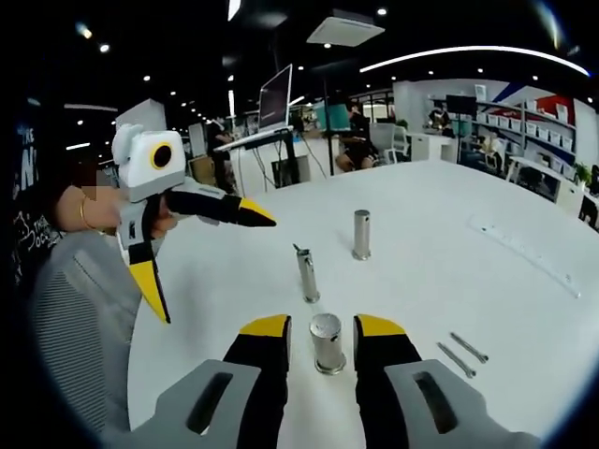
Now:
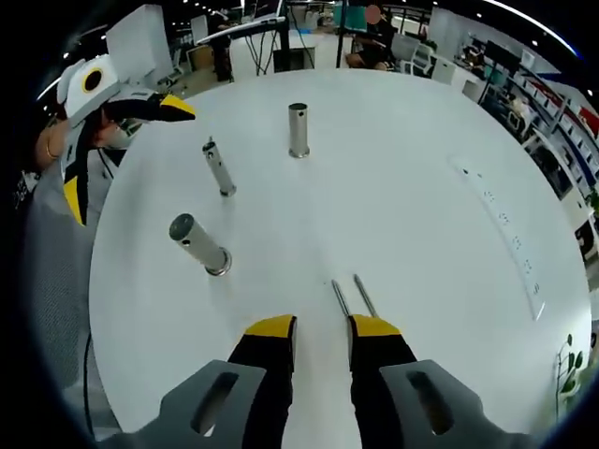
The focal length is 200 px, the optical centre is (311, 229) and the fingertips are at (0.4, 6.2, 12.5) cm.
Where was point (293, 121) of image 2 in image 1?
[358, 226]
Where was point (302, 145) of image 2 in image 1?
[365, 248]
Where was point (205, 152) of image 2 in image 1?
[300, 259]
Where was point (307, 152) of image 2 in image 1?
[369, 254]
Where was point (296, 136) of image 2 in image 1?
[360, 240]
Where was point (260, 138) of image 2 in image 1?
[318, 247]
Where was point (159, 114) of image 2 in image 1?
[235, 217]
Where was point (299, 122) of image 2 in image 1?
[363, 226]
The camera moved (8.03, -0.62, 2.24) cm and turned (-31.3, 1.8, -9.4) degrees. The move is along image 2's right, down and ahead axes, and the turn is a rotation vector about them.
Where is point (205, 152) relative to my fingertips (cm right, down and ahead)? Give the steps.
Same point in image 1: (300, 259)
Lens distortion: too large to triangulate
Depth: about 14.4 cm
Right of the camera: about -9.1 cm
Down from the camera: about -6.5 cm
Offset = (right, down, depth) - fingertips = (-9.1, -6.5, 14.4) - (0.4, 6.2, 12.5) = (-9.5, -12.7, 1.9) cm
Between the fingers? no
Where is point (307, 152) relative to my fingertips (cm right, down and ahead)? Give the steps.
Same point in image 1: (369, 254)
Lens distortion: small
With the camera's turn undone = (369, 254) rotated by (31.3, -1.8, 9.4) degrees = (370, 150)
Shift in x = 370 - 307 = 63 px
Pixels from centre = 370 - 311 = 59 px
Depth = (focal length * move right - pixels from centre * move ahead) / shift = (200 * 8.03 - 59 * 2.24) / 63 = (1606 - 132.16) / 63 = 1473.84 / 63 = 23.4 cm
Right of the camera: about -0.5 cm
Down from the camera: about -9.5 cm
Offset = (right, down, depth) - fingertips = (-0.5, -9.5, 23.4) - (0.4, 6.2, 12.5) = (-0.9, -15.7, 10.9) cm
Between the fingers? no
